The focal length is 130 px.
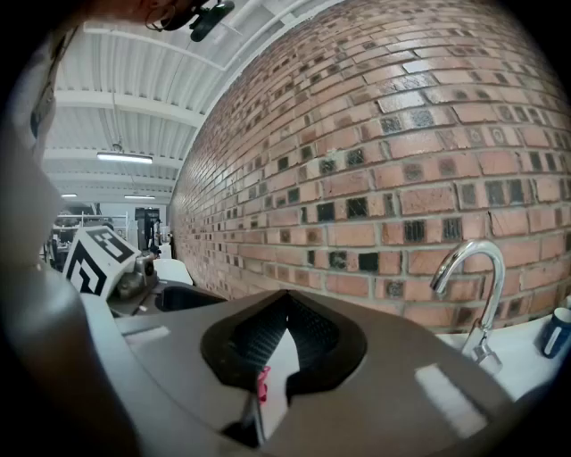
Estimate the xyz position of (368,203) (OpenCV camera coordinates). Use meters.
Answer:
(0.177, -0.049, 0.266)

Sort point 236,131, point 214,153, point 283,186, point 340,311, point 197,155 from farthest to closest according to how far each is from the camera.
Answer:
point 197,155 → point 214,153 → point 236,131 → point 283,186 → point 340,311

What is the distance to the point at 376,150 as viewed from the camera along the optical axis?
0.245 metres

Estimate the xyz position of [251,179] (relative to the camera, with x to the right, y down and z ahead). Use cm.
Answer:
(-15.4, -19.4, 54.4)

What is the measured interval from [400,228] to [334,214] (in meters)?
0.150

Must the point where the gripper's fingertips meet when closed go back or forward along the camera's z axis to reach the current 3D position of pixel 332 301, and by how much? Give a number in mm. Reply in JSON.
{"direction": "back", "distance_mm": 22}

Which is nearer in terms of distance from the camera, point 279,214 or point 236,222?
point 279,214

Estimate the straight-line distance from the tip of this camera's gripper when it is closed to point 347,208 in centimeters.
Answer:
25.8

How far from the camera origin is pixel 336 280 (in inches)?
12.37

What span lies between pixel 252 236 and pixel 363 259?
0.415m

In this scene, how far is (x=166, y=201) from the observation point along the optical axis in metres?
3.762

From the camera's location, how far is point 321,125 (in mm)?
328

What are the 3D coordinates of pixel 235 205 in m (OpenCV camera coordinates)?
(-0.250, -0.097, 0.628)

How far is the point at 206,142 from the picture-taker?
1097mm

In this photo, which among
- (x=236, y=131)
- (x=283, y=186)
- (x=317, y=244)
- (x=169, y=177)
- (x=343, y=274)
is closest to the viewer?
(x=343, y=274)

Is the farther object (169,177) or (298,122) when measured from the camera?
(169,177)

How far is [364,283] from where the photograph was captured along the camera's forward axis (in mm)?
270

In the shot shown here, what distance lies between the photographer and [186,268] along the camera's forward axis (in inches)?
69.38

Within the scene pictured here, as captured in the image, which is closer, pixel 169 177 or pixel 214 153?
pixel 214 153

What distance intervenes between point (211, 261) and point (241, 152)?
2.518 feet

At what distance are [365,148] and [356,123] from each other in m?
0.077

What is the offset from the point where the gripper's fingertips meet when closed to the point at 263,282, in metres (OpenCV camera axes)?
(-0.086, 0.169, 0.393)

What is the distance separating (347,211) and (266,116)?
534 millimetres

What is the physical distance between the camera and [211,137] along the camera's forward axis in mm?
990

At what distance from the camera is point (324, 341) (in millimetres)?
62

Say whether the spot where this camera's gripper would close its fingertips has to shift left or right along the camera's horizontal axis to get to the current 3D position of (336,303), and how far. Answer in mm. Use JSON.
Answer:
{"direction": "right", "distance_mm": 40}
